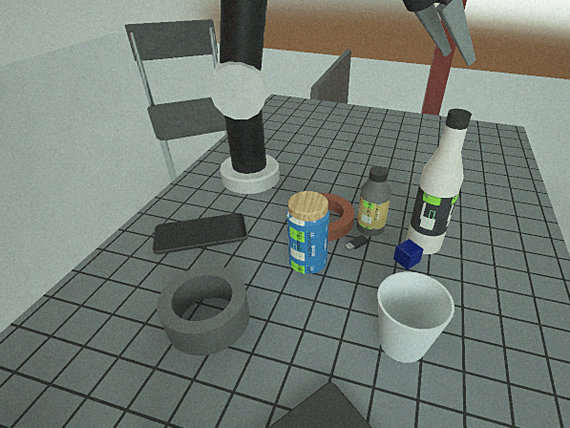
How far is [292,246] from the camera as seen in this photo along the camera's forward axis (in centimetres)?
53.0

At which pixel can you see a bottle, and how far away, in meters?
(374,203), 0.580 meters

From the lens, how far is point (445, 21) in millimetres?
557

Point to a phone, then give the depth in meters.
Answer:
(199, 233), 0.635 meters

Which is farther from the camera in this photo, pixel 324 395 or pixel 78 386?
pixel 78 386

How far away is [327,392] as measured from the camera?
39.4cm

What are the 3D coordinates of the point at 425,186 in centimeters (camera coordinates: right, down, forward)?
(21.0, -4.0, 52.0)

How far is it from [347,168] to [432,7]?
33.9 cm

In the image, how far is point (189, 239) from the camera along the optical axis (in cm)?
62.4

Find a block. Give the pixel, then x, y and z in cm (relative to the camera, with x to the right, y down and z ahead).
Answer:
(408, 254), at (19.2, 6.4, 53.8)

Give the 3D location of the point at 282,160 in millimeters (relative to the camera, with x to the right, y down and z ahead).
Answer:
(-4, -124, 850)

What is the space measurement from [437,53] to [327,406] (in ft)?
4.562

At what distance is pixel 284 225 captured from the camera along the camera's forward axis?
2.150ft

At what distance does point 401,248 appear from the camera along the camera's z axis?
548 mm

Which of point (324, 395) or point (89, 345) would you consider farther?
point (89, 345)

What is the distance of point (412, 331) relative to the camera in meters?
0.370

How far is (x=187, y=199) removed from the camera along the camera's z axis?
73.5 centimetres

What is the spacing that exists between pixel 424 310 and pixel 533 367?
0.493 feet

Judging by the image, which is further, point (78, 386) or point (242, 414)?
point (78, 386)

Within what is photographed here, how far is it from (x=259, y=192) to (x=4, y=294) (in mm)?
1510
